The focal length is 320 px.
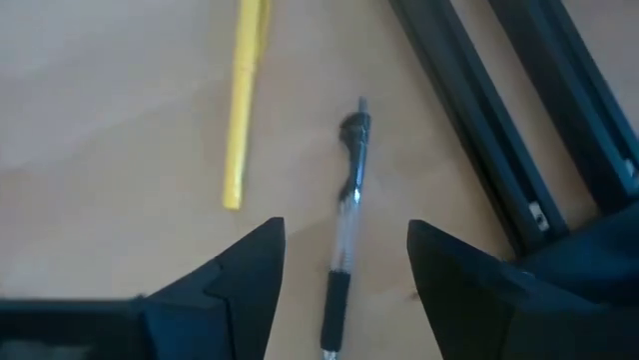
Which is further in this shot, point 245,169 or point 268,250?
point 245,169

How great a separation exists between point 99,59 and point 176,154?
72 millimetres

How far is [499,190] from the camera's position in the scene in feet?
0.566

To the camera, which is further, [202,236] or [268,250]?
[202,236]

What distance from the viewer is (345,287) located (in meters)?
0.173

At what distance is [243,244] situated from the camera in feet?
0.265

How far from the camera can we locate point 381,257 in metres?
0.178

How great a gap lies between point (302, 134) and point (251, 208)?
50 mm

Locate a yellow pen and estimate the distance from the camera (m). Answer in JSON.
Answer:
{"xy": [243, 100], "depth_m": 0.182}

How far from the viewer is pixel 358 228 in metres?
0.179

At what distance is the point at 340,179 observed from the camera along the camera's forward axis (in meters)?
0.181

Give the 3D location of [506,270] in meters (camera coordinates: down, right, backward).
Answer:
(0.019, 0.040, -0.069)

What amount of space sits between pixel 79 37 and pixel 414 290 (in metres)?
0.238

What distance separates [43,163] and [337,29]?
18.2cm

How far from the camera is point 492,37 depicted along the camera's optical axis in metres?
0.189

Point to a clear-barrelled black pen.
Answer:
[343, 225]

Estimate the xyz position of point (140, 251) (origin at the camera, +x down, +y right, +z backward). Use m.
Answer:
(0.038, -0.098, -0.174)

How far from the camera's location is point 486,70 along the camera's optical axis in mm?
177
